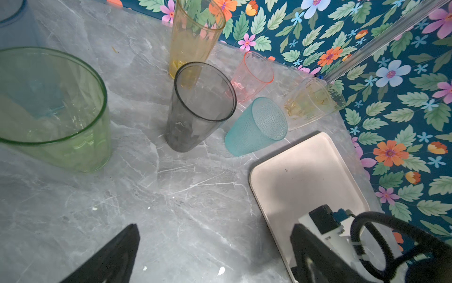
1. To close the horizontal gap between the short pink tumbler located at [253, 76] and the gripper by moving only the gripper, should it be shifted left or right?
Right.
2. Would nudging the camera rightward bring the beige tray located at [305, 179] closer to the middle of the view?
Yes.
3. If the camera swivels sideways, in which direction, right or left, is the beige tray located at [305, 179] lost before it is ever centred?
Left.
